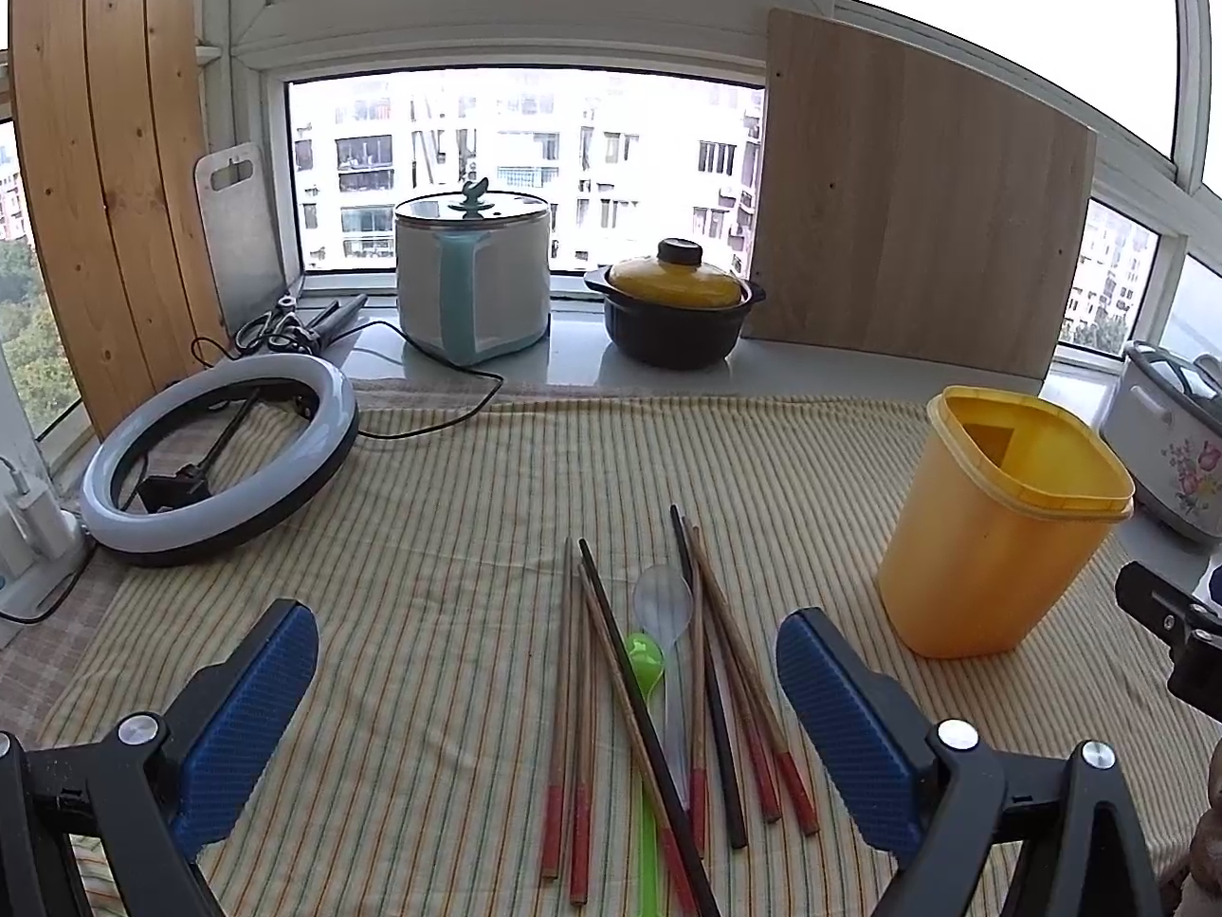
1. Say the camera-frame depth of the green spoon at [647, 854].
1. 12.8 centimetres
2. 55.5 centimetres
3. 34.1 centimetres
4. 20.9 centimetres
4
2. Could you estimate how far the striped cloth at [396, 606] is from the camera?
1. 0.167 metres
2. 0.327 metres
2
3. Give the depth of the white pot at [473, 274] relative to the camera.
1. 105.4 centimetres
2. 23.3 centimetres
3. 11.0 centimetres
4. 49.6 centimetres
4
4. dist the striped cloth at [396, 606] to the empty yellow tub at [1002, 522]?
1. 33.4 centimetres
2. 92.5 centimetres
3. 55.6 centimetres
1
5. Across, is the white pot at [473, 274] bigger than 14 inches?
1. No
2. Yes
1
